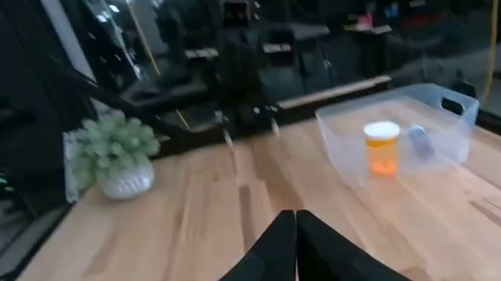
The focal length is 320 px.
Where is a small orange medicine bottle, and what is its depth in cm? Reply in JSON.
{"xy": [381, 131], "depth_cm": 41.6}
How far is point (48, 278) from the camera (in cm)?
40.6
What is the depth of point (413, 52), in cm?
342.9
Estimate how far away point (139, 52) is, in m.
3.057
